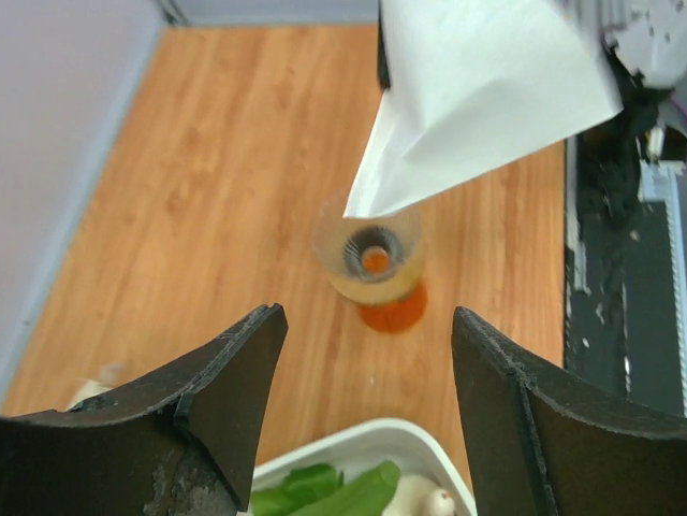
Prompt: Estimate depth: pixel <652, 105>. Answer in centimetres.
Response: 48.2cm.

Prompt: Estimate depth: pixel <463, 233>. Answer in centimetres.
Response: 59.9cm.

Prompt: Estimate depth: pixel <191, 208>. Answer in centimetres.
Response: 70.4cm.

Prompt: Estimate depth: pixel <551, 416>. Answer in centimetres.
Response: 6.9cm.

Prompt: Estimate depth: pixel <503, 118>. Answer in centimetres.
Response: 17.1cm.

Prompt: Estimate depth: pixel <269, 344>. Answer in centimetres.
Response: 14.1cm.

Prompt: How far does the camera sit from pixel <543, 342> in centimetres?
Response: 52.4cm.

